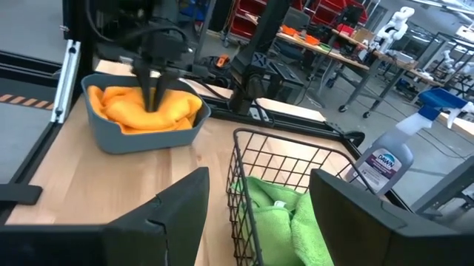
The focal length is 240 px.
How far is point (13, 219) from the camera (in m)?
0.27
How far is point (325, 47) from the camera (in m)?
3.13
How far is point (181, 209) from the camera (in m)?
0.07
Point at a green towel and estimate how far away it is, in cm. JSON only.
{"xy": [312, 251], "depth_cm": 25.2}
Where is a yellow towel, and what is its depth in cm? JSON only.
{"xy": [117, 103], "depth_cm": 37.3}
